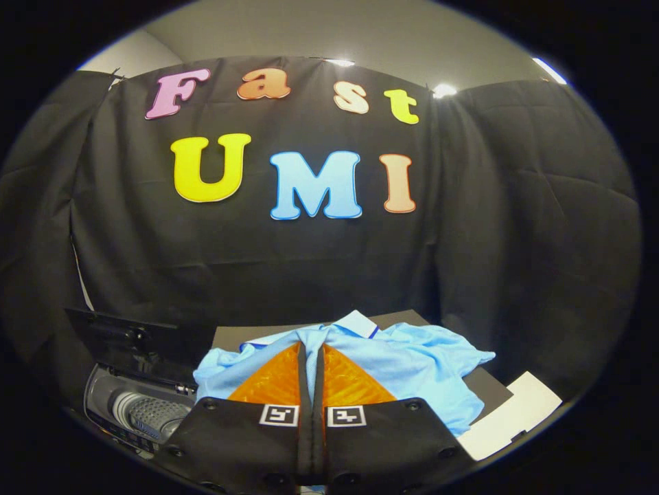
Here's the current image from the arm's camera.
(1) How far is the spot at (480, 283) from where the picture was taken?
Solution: approx. 0.814 m
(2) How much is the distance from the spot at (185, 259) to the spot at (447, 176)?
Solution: approx. 1.220 m
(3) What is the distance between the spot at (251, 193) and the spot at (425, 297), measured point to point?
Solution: approx. 0.976 m
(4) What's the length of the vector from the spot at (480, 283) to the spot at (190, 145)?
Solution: approx. 1.355 m
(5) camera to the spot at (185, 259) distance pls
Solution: approx. 0.716 m
